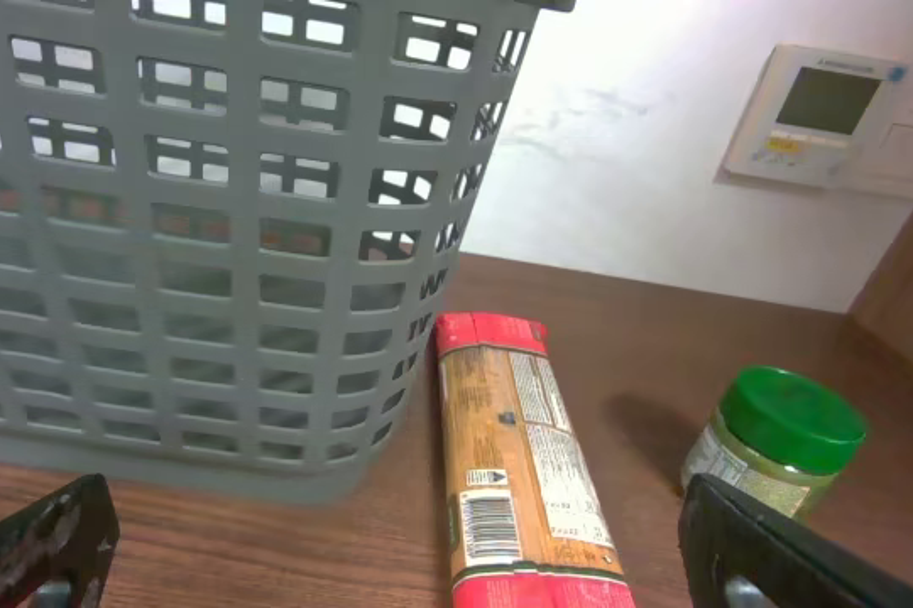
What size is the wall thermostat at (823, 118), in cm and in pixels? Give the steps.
True size ≈ 13.9 cm
Edges: (749, 106), (882, 128)
Size in pixels = √((882 - 749)² + (128 - 106)²) = 135 px
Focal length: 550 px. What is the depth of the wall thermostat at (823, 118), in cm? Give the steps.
Depth = focal length · true size / size in pixels = 550 · 13.9 / 135 = 56.6 cm
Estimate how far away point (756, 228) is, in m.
0.60
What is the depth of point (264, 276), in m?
0.21
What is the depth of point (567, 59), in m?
0.53
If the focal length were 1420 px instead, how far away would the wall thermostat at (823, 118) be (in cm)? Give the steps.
Depth = focal length · true size / size in pixels = 1420 · 13.9 / 135 = 146.2 cm
